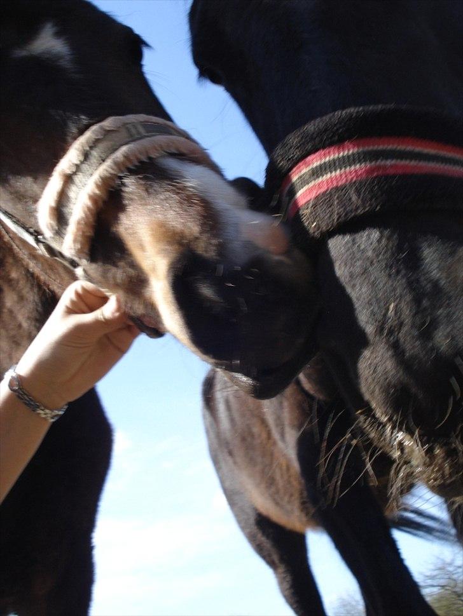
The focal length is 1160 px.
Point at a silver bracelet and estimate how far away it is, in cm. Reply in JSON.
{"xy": [29, 399], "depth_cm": 110.4}
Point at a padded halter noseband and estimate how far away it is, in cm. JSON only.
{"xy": [102, 173], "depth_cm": 101.8}
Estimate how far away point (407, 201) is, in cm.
94.3
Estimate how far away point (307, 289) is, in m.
0.967
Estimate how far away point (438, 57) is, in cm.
117.3
